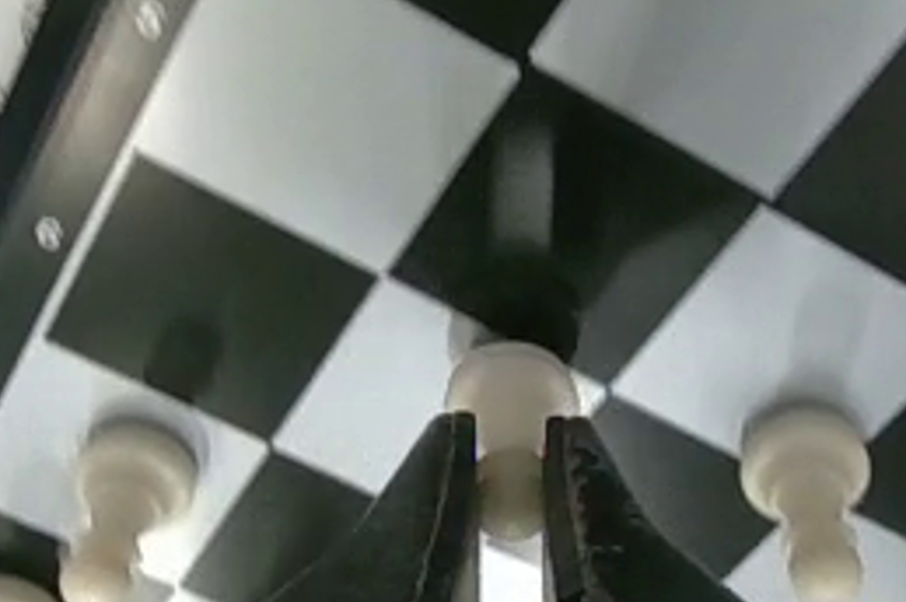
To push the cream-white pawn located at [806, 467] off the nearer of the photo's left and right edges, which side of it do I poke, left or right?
Left.
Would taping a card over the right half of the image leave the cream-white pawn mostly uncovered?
No.
